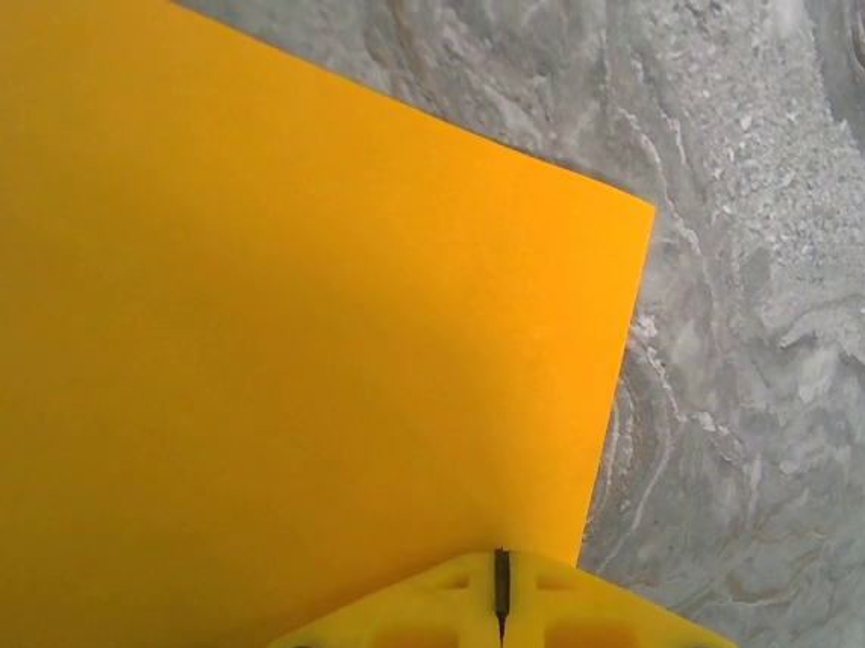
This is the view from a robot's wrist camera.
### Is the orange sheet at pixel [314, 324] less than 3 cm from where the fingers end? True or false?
False.

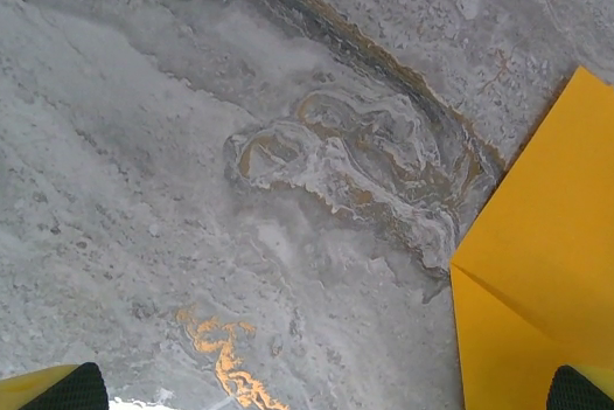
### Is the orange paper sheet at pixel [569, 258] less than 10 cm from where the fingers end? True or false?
False.

